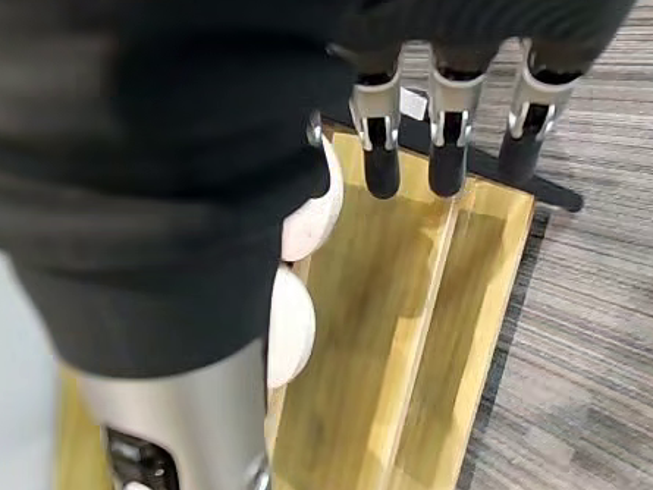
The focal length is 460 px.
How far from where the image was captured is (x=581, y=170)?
0.615m

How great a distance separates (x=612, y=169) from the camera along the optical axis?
58.6cm

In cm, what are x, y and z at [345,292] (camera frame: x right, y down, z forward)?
(2.3, 5.5, 52.3)

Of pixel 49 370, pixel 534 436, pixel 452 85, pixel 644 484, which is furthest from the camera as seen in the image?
pixel 534 436

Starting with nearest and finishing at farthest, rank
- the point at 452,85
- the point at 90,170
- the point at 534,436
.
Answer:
the point at 90,170 → the point at 452,85 → the point at 534,436

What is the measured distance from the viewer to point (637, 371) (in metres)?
0.542

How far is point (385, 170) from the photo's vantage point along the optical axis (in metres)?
0.171

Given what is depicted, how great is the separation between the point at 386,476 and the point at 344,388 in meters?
0.106

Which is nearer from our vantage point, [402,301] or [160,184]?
[160,184]

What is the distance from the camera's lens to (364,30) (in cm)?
6.8

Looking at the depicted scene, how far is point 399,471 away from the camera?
0.668m

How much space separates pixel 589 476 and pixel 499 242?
338 mm

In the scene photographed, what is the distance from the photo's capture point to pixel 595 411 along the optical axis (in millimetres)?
573

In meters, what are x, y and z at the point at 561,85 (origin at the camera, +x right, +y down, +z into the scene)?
(0.061, -0.041, 0.119)

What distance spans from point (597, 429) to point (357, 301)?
37.6 centimetres

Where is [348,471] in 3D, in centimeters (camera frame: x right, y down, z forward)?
(2.6, 26.2, 51.0)

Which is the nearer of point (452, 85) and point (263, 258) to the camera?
point (263, 258)

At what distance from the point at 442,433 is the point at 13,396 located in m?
0.513

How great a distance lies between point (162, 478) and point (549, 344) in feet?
2.197

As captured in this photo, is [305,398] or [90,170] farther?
[305,398]

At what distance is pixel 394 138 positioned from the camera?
0.525 feet

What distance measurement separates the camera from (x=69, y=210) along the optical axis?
45 mm

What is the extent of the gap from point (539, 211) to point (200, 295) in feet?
2.250
